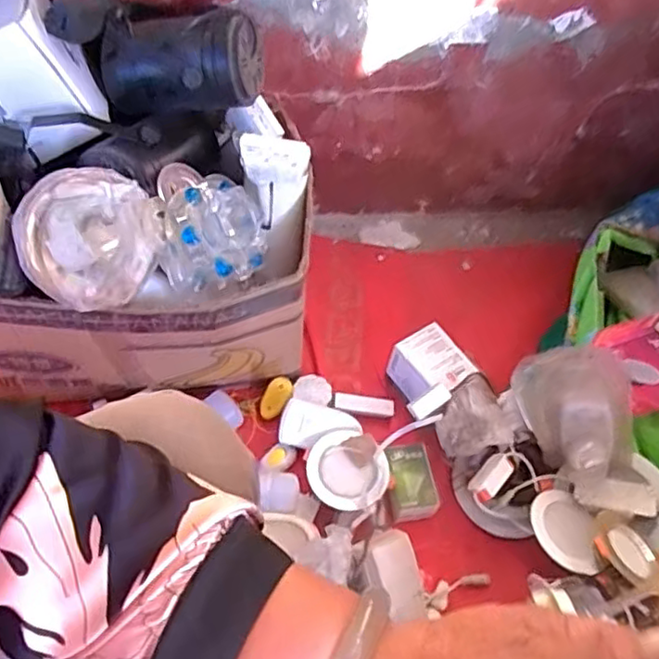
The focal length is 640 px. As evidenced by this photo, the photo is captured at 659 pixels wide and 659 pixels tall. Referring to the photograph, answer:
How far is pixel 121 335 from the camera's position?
0.701 m

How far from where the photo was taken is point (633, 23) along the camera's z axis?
798 millimetres

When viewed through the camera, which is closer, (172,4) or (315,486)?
(172,4)

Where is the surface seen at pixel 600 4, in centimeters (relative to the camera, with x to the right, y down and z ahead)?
(32.9, -39.6, 76.8)

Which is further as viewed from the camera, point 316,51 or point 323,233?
point 323,233

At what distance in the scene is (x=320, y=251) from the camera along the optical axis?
1028mm

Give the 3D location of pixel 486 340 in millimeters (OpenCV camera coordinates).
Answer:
(252, 17, 1039)

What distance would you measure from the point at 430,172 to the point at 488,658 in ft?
2.755

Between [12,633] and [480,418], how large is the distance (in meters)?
0.615

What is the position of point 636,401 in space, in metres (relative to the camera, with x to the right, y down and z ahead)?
(0.375, 0.087, 0.801)

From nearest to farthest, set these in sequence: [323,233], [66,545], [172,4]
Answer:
[66,545] < [172,4] < [323,233]

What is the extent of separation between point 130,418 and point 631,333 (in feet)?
1.991

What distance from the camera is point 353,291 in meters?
1.027

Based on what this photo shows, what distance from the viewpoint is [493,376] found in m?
1.022

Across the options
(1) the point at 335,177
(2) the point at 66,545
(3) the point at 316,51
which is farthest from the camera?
(1) the point at 335,177

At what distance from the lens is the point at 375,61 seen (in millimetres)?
806

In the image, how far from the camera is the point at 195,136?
0.772 metres

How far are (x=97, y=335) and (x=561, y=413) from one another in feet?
1.768

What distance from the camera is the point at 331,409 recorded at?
33.73 inches

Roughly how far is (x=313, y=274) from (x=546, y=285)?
15.88 inches

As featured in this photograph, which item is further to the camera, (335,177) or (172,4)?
(335,177)

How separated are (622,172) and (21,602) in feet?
3.413

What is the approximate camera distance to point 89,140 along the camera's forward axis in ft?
2.208
